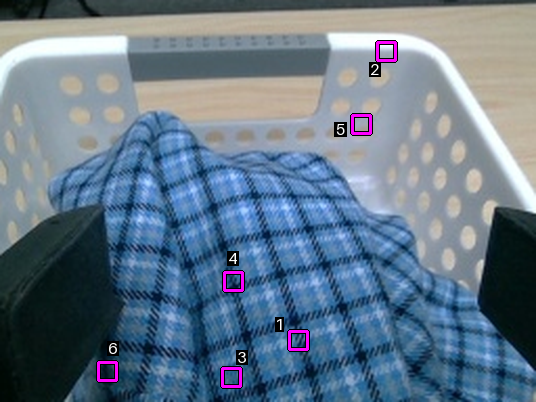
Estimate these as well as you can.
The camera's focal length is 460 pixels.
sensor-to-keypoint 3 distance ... 10 centimeters
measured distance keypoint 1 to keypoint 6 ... 4 centimeters
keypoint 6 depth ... 9 centimeters
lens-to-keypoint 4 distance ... 10 centimeters
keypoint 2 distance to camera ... 19 centimeters
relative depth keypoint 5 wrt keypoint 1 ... 12 centimeters
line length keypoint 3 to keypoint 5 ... 15 centimeters
